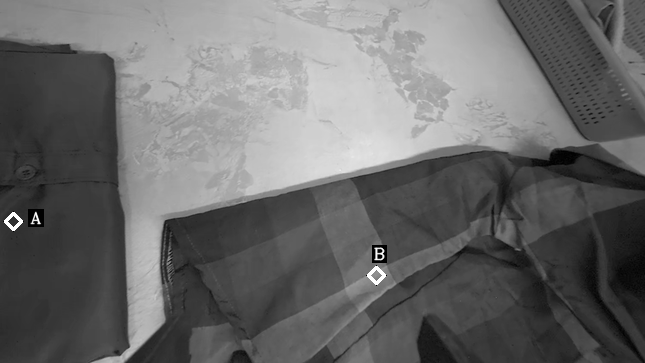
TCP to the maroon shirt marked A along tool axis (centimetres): 12
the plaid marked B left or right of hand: right
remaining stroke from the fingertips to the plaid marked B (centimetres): 15
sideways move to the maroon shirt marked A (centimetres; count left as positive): 22
